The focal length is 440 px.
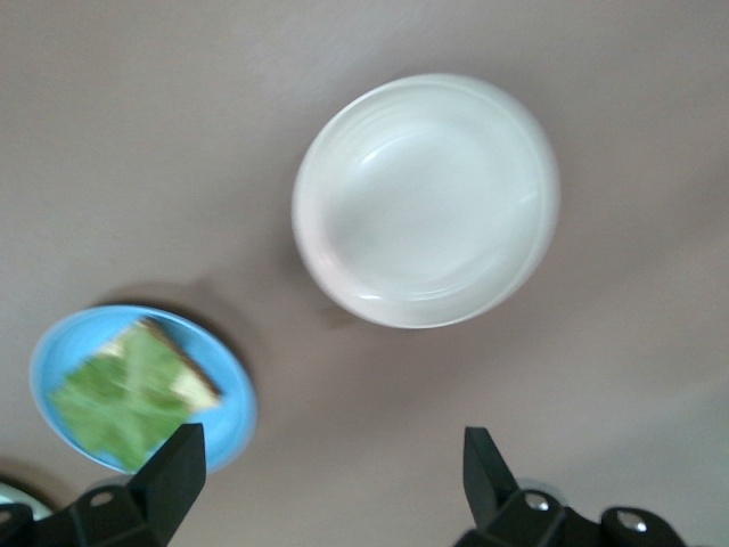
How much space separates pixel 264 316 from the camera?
1.331ft

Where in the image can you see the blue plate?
(228, 399)

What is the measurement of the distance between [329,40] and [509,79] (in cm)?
13.6

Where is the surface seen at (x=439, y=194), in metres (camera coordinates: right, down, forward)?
(0.058, -0.065, 0.356)

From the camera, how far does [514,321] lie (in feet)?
1.348

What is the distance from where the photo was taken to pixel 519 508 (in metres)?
0.102

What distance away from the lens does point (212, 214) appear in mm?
368

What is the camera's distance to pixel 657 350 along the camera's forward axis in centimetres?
42.5

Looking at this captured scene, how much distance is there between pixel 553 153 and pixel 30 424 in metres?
0.568

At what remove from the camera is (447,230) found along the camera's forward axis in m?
0.368

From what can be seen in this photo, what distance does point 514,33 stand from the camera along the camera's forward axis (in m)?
0.315

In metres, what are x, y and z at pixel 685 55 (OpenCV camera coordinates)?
(0.234, -0.162, 0.321)

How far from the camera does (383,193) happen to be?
355 millimetres

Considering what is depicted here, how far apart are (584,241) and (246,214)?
289mm

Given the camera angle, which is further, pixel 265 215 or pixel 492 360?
pixel 492 360

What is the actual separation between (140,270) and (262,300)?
0.359 feet

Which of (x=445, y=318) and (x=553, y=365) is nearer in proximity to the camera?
(x=445, y=318)

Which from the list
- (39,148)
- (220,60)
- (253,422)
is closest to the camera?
(220,60)
